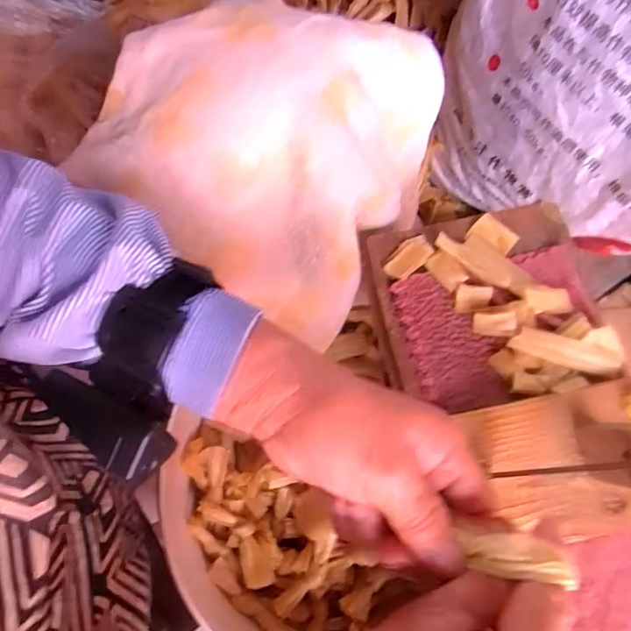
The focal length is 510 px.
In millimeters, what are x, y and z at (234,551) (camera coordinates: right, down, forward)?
(-65, 188, 409)

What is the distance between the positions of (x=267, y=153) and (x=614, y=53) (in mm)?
343

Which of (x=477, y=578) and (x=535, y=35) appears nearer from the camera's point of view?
(x=477, y=578)

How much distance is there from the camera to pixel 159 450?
247mm

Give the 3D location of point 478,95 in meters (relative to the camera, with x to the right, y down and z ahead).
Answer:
(0.181, -0.245, 0.571)

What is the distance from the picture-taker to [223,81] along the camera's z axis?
29.3cm

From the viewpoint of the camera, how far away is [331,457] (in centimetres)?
21.9

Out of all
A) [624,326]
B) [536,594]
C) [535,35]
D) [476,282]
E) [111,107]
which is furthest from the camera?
[624,326]

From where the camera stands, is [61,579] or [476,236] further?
[476,236]

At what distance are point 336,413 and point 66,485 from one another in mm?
188

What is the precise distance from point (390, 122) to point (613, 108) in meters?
0.237

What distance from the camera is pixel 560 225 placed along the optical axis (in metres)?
0.394

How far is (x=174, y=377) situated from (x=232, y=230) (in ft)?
0.394

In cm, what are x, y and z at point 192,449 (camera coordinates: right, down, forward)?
(-9.8, 10.6, 40.6)

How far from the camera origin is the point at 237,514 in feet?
1.346

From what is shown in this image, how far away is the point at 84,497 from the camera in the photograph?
11.90 inches

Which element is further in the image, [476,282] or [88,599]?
[476,282]

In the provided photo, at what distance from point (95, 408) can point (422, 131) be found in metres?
0.327

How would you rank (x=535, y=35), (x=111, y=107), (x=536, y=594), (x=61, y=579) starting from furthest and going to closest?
1. (x=535, y=35)
2. (x=111, y=107)
3. (x=61, y=579)
4. (x=536, y=594)

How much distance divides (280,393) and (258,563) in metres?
0.230

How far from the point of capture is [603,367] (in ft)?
1.152

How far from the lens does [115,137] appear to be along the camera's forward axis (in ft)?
1.047

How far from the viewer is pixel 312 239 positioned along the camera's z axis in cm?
34.2
